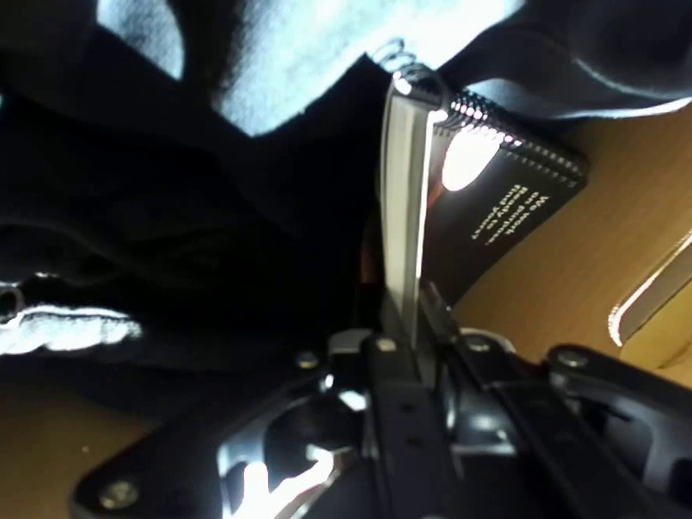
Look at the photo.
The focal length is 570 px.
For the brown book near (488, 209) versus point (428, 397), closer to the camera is point (428, 397).
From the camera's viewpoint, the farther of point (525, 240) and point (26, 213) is point (525, 240).
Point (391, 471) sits 0.080 meters from the camera.
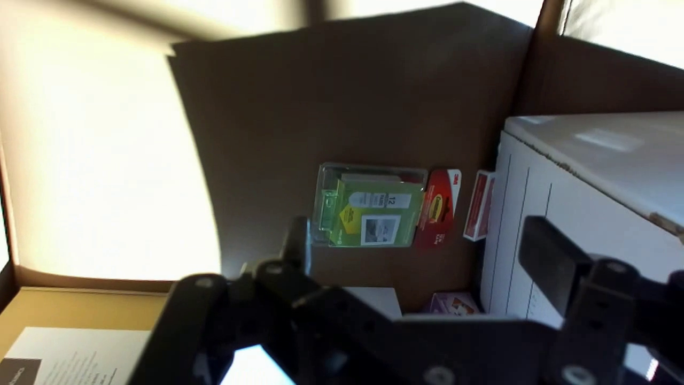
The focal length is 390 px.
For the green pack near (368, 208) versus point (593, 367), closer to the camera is point (593, 367).
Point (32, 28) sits 0.351 meters from the camera.
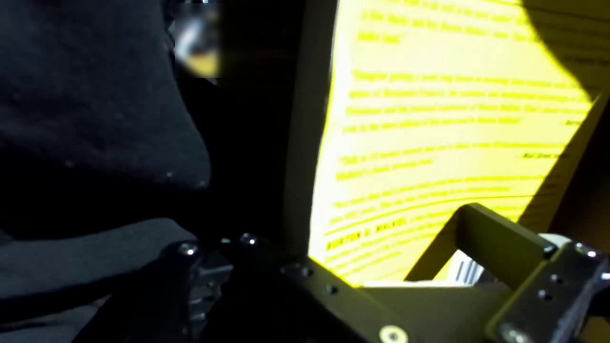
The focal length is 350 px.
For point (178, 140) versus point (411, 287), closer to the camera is point (411, 287).
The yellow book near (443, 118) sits 0.129 meters from the camera.
